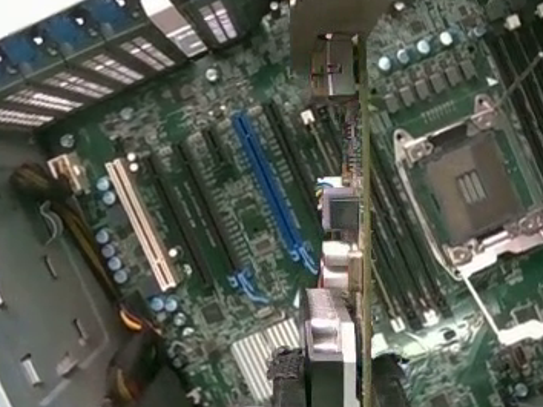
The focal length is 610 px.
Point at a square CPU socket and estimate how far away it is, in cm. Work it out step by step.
Pixel: (467, 178)
Edge pixels: (448, 133), (489, 234)
Apparent size = √((489 − 448)² + (234 − 133)²) = 109 px
Physical size ≈ 6.8 cm
Depth = focal length × physical size ÷ apparent size = 610 × 6.8 ÷ 109 = 38.1 cm
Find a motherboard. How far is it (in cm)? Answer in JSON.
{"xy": [508, 297], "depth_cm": 38.5}
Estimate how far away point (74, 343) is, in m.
0.317
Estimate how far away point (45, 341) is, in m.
0.289
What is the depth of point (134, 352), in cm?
32.1
